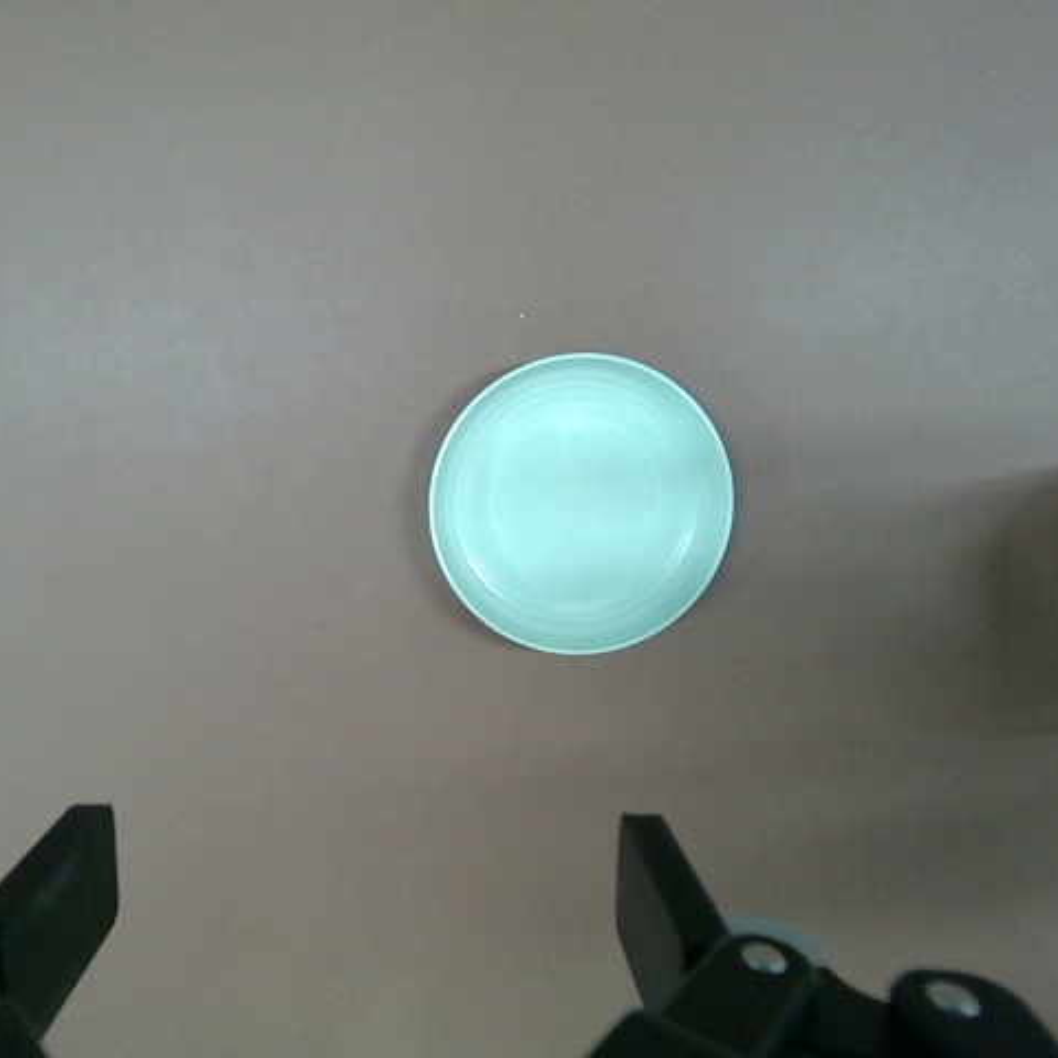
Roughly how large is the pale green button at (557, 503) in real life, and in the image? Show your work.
True size ≈ 18.5 cm
Opposite edges: (430, 503), (732, 503)
Size in pixels = 732 - 430 = 302 px
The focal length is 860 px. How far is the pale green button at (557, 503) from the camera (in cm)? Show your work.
Depth = focal length × true size / size in pixels = 860 × 18.5 / 302 = 52.7 cm
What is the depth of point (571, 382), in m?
0.526
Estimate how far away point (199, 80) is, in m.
0.515
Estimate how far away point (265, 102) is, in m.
0.516
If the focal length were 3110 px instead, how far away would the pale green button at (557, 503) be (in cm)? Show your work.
Depth = focal length × true size / size in pixels = 3110 × 18.5 / 302 = 190.5 cm
